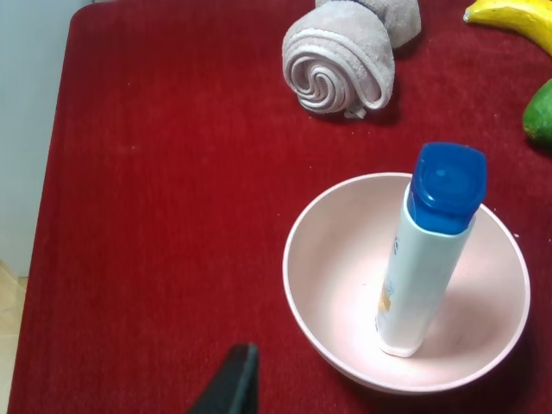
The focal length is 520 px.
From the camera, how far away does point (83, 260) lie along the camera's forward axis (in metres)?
0.392

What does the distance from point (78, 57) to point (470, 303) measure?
1.389 ft

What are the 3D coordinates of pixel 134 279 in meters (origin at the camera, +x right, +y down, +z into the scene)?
(-0.107, 0.050, 0.383)

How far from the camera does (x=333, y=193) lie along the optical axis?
0.353m

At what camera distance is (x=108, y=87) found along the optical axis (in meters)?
0.494

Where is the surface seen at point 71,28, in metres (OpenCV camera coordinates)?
(-0.217, -0.188, 0.543)

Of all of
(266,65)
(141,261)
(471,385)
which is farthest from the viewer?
(266,65)

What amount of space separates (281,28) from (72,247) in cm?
30.2

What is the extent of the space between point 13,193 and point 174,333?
537 millimetres

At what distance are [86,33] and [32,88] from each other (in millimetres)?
132

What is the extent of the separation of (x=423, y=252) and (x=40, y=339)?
0.265m

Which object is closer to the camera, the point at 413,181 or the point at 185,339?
the point at 413,181

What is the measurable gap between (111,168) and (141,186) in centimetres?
3.4

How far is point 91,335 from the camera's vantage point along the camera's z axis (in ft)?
1.182

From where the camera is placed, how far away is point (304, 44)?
1.386ft

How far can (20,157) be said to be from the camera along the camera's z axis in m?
0.715

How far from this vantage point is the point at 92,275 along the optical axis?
38.5cm

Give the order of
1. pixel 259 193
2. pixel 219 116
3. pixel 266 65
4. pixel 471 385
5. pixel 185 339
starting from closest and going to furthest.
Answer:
pixel 471 385 < pixel 185 339 < pixel 259 193 < pixel 219 116 < pixel 266 65

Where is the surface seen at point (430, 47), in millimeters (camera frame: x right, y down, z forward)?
(146, -160, 517)

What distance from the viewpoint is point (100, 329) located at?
0.363 meters

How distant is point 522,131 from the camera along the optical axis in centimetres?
45.3

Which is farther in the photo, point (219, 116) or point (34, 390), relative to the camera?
point (219, 116)
